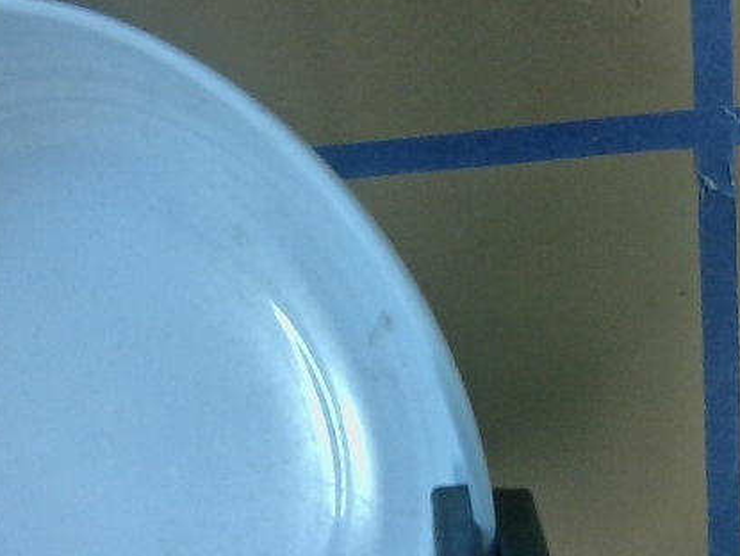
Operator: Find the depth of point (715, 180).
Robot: 8.4 in
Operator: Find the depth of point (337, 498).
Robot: 7.8 in
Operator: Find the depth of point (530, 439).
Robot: 9.5 in
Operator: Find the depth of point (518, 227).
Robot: 8.9 in
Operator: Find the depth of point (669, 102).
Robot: 8.2 in
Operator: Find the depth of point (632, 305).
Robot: 8.9 in
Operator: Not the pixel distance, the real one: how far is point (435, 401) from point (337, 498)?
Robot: 1.6 in
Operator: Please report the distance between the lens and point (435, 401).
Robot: 6.9 in
